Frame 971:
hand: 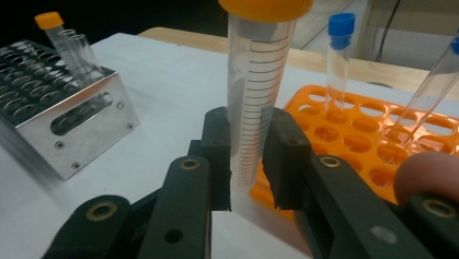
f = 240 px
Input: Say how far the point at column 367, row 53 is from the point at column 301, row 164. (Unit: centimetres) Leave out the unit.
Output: 159.6
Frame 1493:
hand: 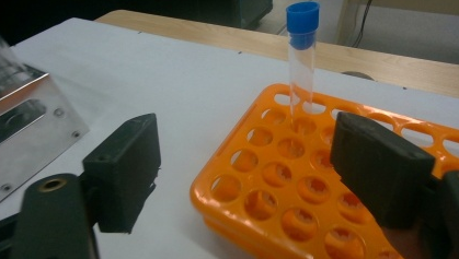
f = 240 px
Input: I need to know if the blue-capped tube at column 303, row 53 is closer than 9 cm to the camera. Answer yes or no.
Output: no
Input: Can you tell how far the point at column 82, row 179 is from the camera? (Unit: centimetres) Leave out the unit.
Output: 6.7
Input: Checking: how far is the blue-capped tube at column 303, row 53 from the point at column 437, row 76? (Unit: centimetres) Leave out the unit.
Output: 27.1
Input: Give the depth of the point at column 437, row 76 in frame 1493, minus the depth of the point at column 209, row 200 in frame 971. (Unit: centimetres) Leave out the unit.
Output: 22.6
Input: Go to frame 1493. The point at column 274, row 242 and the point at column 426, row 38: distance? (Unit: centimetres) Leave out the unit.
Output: 203.0
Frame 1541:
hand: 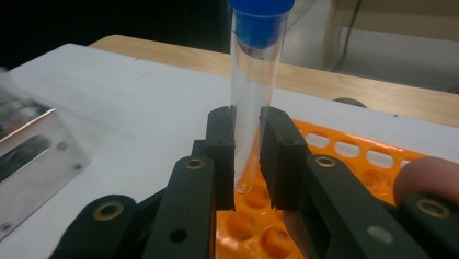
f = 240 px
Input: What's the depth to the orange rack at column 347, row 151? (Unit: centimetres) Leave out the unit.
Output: 18.2
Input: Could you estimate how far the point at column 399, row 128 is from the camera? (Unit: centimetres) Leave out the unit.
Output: 25.7
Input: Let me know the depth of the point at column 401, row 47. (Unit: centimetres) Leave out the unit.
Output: 177.4
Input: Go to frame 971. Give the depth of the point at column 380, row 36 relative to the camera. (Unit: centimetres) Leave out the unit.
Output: 128.9
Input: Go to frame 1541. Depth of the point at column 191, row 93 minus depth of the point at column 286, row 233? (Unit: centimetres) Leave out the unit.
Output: 19.4
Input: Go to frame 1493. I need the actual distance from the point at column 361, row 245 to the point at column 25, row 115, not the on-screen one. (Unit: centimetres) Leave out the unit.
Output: 27.0
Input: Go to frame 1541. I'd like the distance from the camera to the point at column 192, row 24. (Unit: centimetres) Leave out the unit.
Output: 133.3
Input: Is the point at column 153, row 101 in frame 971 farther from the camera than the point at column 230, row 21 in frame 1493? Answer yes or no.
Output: no
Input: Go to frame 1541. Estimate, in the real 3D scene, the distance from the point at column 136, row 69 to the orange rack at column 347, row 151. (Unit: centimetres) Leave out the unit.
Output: 34.4
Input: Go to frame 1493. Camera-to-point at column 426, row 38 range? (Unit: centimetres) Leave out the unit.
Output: 155.9
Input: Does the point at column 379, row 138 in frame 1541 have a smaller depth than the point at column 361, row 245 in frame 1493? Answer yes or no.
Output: no
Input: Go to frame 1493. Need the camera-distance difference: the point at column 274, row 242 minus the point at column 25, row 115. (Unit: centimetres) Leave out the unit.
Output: -8.8
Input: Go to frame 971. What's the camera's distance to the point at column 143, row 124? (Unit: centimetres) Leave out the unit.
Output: 29.5
